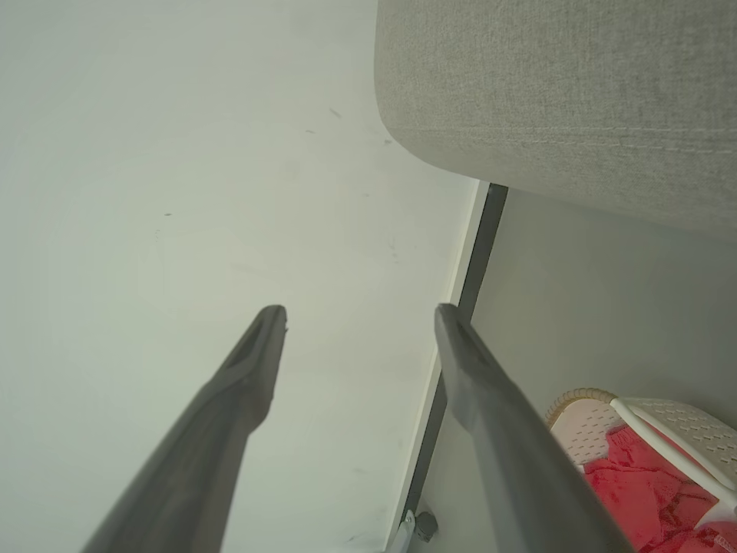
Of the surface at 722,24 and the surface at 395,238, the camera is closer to the surface at 722,24.
